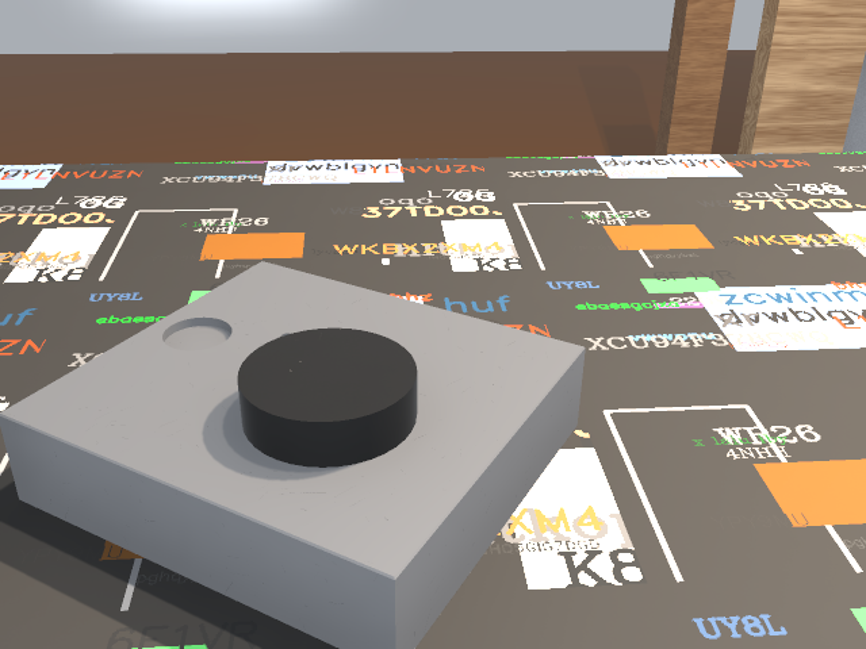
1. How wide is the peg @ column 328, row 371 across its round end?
roughly 0.051 m
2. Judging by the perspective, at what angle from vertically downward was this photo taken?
roughly 61 degrees
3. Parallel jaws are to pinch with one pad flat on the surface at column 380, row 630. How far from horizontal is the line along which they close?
roughly 0 degrees
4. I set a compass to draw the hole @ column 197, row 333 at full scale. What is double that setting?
roughly 0.023 m
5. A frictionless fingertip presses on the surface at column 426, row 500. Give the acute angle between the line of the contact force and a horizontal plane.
roughly 90 degrees
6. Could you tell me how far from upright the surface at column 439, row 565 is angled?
roughly 0 degrees
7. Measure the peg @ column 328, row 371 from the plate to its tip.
roughly 0.015 m
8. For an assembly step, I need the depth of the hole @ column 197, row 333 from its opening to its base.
roughly 0.003 m
